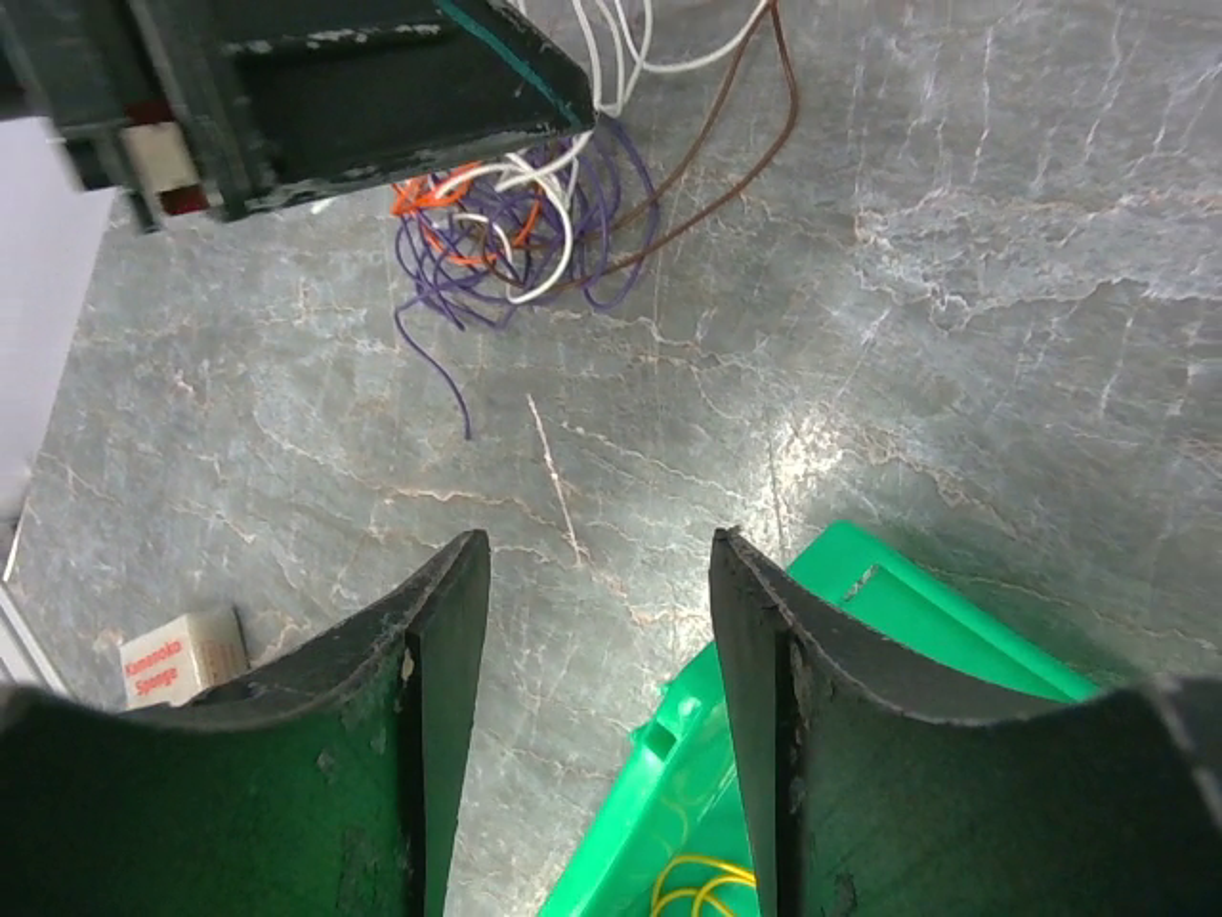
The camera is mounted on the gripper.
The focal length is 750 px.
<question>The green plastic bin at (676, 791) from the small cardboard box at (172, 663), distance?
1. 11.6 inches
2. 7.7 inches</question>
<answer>1</answer>
